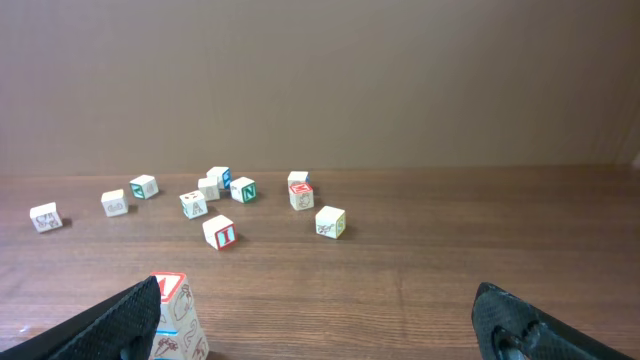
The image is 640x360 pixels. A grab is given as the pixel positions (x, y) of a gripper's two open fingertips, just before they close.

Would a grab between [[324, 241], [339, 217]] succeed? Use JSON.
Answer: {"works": true}

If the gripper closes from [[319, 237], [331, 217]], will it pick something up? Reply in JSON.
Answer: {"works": true}

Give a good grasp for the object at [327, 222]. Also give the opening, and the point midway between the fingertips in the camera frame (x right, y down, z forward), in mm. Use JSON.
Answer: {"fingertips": [[313, 223], [348, 232]], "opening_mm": 54, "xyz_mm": [19, 67, 445]}

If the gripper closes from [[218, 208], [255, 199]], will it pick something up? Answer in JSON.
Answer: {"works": false, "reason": "slips"}

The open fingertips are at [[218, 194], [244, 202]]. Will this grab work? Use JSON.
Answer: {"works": false, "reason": "blocked"}

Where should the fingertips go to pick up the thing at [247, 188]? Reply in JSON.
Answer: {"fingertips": [[225, 197], [261, 192]]}

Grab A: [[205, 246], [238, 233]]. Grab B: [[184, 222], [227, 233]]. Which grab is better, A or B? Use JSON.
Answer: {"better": "A", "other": "finger_hits_object"}

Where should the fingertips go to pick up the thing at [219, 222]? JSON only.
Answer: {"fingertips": [[201, 246], [238, 230]]}

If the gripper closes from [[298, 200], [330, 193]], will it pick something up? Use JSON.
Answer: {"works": false, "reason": "finger_hits_object"}

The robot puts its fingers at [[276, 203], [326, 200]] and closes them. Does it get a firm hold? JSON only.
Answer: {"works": true}

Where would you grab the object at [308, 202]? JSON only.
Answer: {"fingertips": [[285, 204], [317, 197]]}

